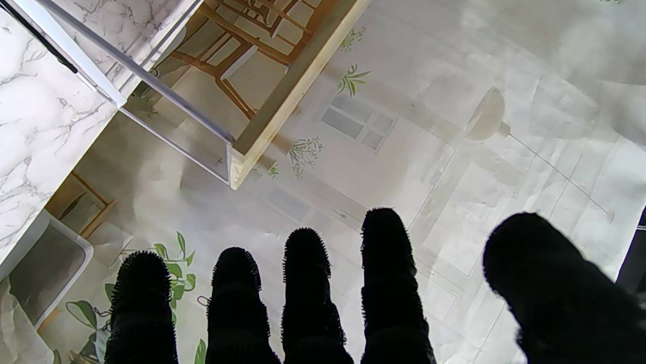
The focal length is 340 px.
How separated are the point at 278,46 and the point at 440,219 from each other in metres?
0.55

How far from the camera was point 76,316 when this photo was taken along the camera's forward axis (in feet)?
1.98

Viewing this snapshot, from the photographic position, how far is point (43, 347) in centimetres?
57.7

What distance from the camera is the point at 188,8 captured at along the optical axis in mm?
429

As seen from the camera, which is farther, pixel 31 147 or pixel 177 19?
pixel 177 19

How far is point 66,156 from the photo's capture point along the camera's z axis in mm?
389

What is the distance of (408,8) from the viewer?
0.80m

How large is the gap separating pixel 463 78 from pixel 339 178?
363 mm

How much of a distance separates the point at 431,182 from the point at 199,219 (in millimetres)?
498

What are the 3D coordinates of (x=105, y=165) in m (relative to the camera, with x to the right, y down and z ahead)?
(-0.441, -0.034, 0.672)

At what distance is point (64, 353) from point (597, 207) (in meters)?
1.15

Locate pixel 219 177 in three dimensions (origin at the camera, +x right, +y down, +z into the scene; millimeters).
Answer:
(-223, -10, 720)

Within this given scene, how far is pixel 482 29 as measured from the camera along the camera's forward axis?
0.80m

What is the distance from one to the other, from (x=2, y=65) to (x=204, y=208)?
489 mm

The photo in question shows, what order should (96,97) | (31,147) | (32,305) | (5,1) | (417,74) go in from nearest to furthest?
(5,1) < (31,147) < (96,97) < (32,305) < (417,74)

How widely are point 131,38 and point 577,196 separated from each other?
91.8cm

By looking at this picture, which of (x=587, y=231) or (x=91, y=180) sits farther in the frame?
(x=587, y=231)

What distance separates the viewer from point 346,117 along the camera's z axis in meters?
0.76

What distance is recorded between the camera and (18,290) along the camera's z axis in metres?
0.60

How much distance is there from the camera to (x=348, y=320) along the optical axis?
67.3 centimetres

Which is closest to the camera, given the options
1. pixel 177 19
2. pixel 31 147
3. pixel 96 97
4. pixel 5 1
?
pixel 5 1

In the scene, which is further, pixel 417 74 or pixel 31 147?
pixel 417 74

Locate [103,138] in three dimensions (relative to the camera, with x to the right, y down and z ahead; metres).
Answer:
(-0.453, -0.089, 0.683)
